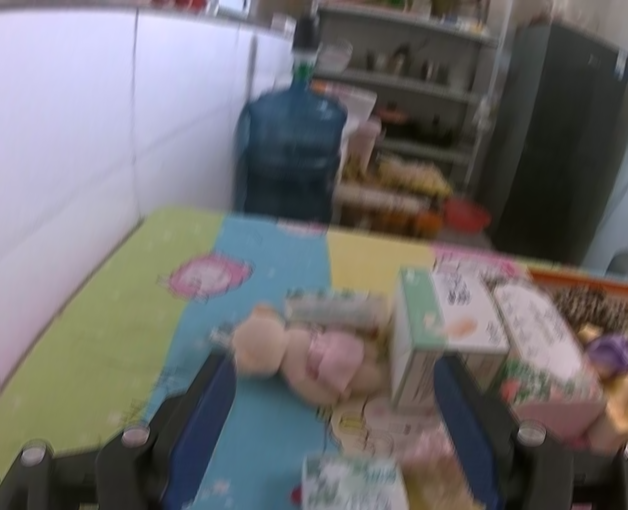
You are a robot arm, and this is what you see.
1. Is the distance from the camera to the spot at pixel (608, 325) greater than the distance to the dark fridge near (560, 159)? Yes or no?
No.
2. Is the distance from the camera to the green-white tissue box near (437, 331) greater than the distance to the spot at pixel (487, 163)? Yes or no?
No.
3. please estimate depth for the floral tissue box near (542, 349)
The camera is 22.1 centimetres from the floral tissue box near (542, 349).
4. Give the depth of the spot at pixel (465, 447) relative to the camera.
The camera is 8.2 centimetres from the spot at pixel (465, 447).
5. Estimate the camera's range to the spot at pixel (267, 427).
Looks like 22.3 centimetres.
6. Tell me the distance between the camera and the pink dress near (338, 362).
Maybe 24.1 centimetres.
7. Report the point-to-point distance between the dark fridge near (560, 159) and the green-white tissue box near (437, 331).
That's roughly 195.7 centimetres.
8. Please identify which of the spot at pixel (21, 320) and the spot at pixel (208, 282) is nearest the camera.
The spot at pixel (21, 320), by the look of it.
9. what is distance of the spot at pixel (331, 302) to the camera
I'd say 27.0 centimetres.
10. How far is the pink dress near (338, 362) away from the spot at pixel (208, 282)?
~16.4 centimetres
